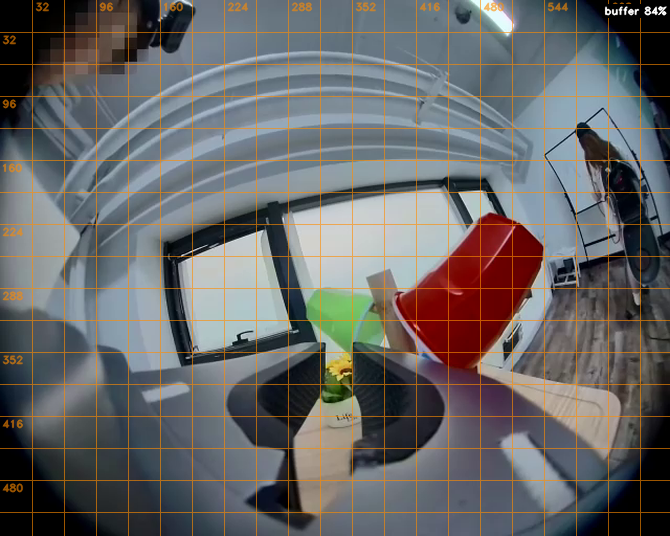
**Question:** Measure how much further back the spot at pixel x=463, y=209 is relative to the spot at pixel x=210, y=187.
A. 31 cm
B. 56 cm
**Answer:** B.

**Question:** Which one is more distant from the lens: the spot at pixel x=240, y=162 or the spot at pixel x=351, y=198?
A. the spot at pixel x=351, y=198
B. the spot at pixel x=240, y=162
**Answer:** A.

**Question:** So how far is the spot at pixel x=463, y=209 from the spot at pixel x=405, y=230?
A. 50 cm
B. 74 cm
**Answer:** B.

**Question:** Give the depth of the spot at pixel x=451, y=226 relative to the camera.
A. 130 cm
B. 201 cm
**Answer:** A.

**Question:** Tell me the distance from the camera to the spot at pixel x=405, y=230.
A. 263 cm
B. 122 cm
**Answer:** B.

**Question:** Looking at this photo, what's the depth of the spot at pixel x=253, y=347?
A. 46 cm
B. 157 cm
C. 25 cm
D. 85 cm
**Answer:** D.

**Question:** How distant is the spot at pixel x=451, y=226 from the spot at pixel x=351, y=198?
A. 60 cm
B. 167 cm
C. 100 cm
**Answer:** C.

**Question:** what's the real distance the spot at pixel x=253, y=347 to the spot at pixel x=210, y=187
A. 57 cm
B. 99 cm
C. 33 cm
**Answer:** B.

